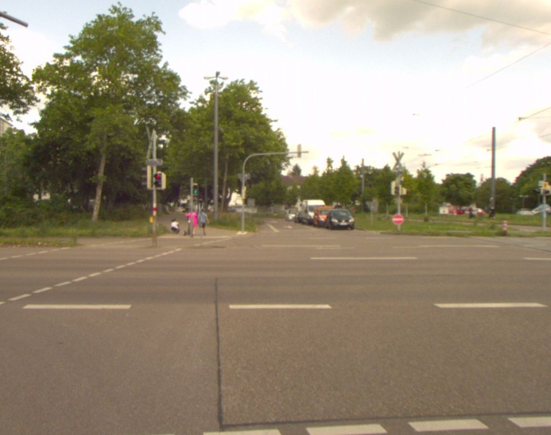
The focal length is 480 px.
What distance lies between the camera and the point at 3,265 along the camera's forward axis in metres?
12.0

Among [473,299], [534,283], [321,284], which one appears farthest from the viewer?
[534,283]

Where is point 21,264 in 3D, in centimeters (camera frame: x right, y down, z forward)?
(-717, 133, 1243)

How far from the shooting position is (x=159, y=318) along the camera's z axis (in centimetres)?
691

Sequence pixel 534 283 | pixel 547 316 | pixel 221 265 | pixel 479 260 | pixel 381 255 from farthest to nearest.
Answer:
pixel 381 255
pixel 479 260
pixel 221 265
pixel 534 283
pixel 547 316

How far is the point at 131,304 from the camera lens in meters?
7.86

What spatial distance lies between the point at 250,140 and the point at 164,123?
1383 centimetres

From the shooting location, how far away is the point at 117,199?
4075 cm

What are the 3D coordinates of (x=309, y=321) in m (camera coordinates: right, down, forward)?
(0.39, 1.46, 6.98)

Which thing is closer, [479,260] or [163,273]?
[163,273]

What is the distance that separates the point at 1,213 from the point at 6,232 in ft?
13.6

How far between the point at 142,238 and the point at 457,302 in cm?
1934

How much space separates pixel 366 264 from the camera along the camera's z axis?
45.9 ft

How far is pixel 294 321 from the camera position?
6.94 m

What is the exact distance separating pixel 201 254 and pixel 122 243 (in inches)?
265

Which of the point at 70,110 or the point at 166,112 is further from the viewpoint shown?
the point at 166,112

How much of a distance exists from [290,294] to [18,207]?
1213 inches

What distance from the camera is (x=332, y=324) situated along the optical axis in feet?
22.5

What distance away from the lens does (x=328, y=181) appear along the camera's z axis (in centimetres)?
5758

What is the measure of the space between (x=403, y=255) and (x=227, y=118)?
2792 centimetres

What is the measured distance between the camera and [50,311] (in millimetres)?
7050

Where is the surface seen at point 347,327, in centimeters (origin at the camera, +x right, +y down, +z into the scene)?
(87, 146, 673)

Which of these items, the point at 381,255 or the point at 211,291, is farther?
the point at 381,255
